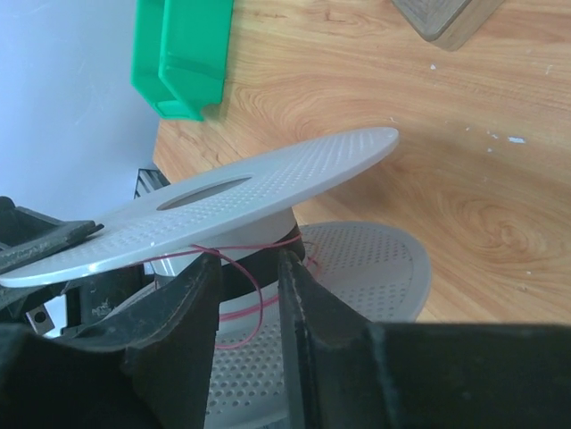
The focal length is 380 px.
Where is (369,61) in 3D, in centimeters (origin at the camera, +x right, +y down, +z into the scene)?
(6.1, -11.1, 28.0)

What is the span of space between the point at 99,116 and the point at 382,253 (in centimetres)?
56.2

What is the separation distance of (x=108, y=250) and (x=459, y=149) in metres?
0.197

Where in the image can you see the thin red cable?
(260,298)

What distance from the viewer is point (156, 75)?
489 millimetres

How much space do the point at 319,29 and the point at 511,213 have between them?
0.695ft

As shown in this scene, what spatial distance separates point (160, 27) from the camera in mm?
478

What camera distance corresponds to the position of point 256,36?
39.5cm

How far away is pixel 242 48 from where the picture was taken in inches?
16.48

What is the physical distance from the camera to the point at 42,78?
53.0cm

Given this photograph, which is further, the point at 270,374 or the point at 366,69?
the point at 366,69

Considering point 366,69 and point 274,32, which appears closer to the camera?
point 366,69

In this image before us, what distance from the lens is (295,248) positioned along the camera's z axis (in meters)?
0.187

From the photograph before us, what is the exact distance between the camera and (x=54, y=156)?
0.588 meters

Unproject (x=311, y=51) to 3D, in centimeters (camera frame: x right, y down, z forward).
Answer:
(2.2, -14.0, 32.8)

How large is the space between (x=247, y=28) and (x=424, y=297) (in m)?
0.361

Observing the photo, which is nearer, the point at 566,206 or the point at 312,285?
the point at 312,285

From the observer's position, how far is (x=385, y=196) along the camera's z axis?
26.7 cm
